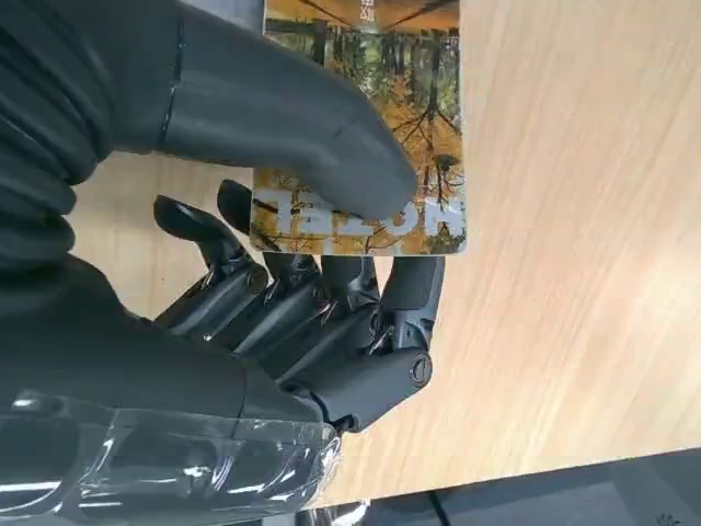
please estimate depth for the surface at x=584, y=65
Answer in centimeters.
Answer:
around 19.9 cm
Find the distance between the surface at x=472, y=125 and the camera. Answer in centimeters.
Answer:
around 19.7 cm
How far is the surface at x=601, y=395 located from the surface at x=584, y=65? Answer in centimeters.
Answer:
around 21.6 cm
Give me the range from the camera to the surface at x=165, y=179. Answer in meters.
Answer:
around 0.178 m
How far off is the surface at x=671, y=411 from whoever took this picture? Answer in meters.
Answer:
around 0.337 m
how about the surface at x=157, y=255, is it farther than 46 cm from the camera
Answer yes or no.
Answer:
no
